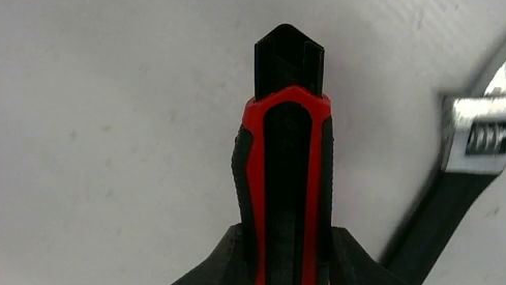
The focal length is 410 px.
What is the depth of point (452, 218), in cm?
17.1
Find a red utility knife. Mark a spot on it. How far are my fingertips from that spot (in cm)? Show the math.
Where the fingertips would meet: at (287, 237), depth ≈ 14.9 cm
Red utility knife: at (284, 143), depth ≈ 12.2 cm
Ahead = object depth - fingertip depth = 12.2 - 14.9 = -2.7 cm
Right of the fingertips ≈ -0.1 cm
Down from the fingertips ≈ -3.2 cm
Straight-line distance = √(ahead² + right² + down²) = √((-2.7)² + (-0.1)² + (-3.2)²) = 4.2 cm
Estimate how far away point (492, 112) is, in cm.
14.8
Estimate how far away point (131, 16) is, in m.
0.148
